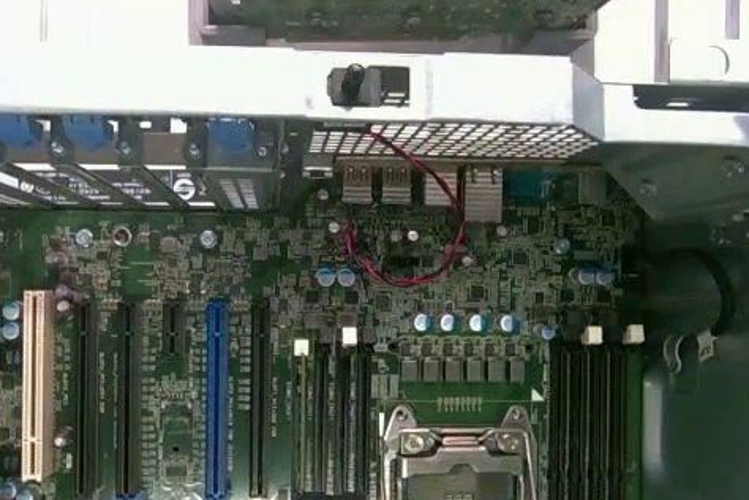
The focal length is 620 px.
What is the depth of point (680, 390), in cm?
28.3
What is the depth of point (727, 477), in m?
0.252
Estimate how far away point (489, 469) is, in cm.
29.4
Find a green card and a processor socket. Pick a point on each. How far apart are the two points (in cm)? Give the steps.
Green card: pixel (408, 3), depth ≈ 24.8 cm
Processor socket: pixel (460, 489), depth ≈ 29.9 cm
Difference across the image ≈ 21.4 cm
Depth difference = 29.9 - 24.8 = 5.1 cm
Straight-line distance = √(difference across the image² + depth difference²) = √(21.4² + 5.1²) = 22.0 cm
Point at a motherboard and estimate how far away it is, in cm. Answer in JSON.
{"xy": [430, 288], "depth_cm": 30.3}
